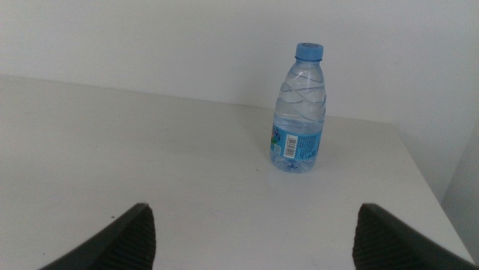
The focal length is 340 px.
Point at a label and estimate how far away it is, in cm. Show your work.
Pixel: (295, 145)
Endpoints: (271, 140), (318, 147)
Span in the image = √((318 - 271)² + (147 - 140)²) = 48 px
Actual span ≈ 6.2 cm
Depth = focal length · actual span / span in the image = 340 · 6.2 / 48 = 43.9 cm
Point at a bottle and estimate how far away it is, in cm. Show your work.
Pixel: (300, 111)
Endpoints: (291, 172), (309, 43)
Span in the image = √((309 - 291)² + (172 - 43)²) = 130 px
Actual span ≈ 17.2 cm
Depth = focal length · actual span / span in the image = 340 · 17.2 / 130 = 45.0 cm
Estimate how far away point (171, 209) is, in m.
0.379
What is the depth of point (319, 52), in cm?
38.7
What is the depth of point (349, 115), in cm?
64.4
